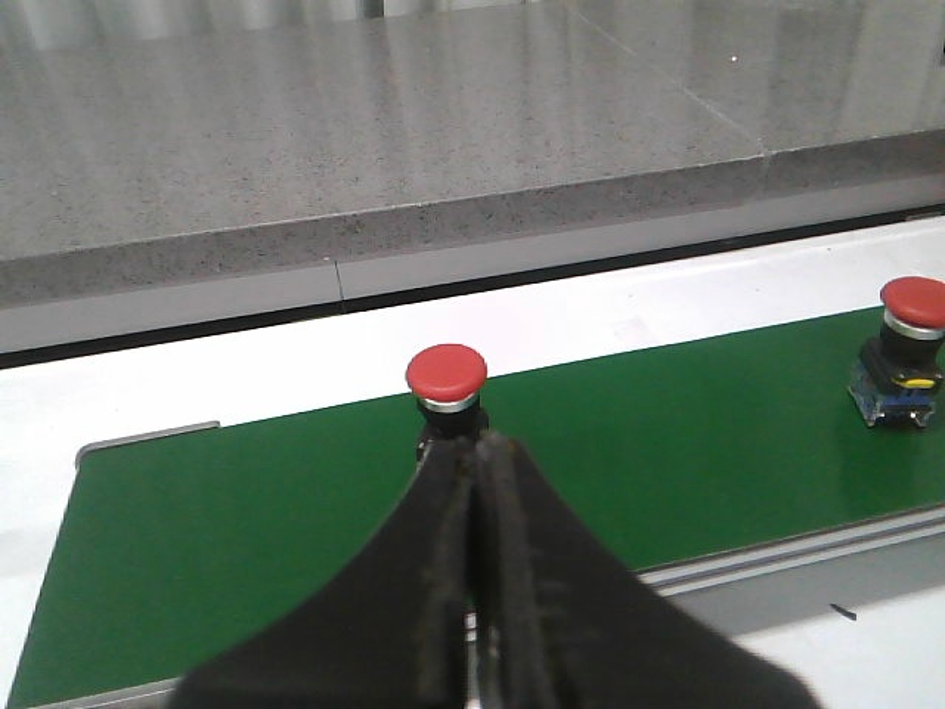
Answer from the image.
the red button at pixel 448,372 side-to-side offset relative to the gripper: left 0.3 inches
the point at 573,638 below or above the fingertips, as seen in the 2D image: below
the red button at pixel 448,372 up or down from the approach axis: down
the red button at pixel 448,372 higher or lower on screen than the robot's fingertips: higher
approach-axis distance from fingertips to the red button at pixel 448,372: 7.7 inches
